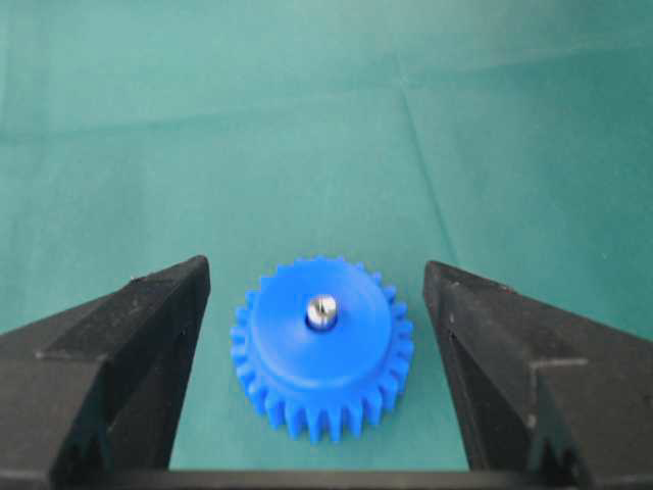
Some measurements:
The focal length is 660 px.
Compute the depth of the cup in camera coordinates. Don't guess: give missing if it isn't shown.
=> missing
Give the pixel coordinates of a gear. Don't guess: give missing if it isn't shown.
=> 321,357
Can you see a hub? (yes/no)
=> yes
